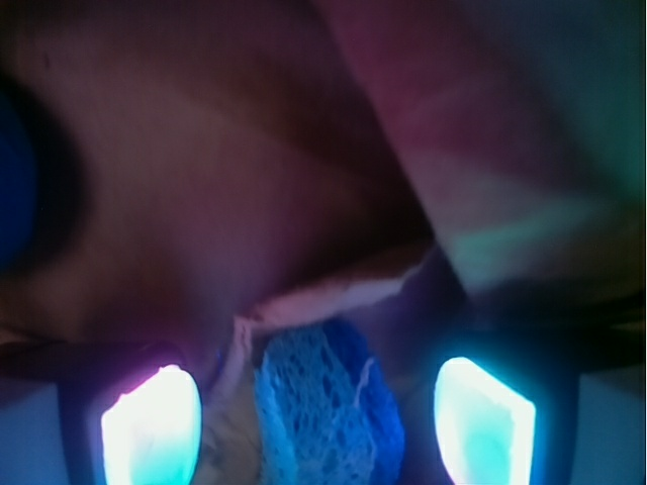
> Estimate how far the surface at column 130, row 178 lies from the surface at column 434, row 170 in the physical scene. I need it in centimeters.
5 centimeters
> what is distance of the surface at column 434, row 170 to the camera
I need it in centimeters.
6 centimeters
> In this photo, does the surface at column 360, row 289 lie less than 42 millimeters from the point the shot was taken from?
no
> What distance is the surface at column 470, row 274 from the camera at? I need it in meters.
0.07 meters
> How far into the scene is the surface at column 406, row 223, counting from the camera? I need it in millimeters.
69 millimeters
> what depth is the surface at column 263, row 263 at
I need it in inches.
3 inches
